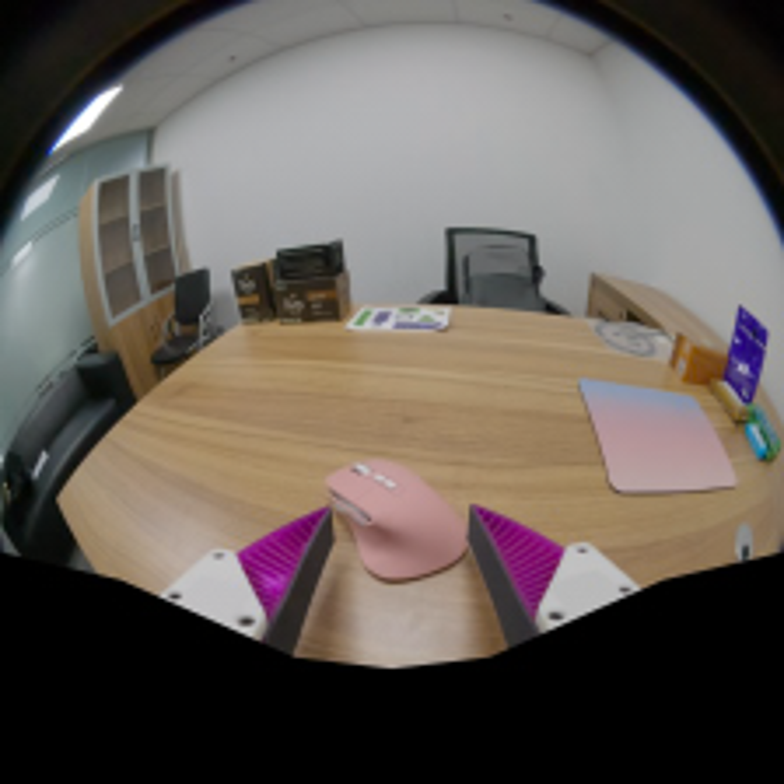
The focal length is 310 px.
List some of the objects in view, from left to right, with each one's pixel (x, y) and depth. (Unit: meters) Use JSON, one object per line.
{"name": "black office chair", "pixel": [190, 327], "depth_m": 1.995}
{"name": "brown cardboard box", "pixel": [253, 285], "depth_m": 0.629}
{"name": "brown cardboard box", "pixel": [316, 299], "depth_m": 0.608}
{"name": "white printed paper", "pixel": [369, 320], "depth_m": 0.619}
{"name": "pink computer mouse", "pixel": [404, 530], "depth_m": 0.193}
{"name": "black office chair", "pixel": [488, 267], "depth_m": 1.131}

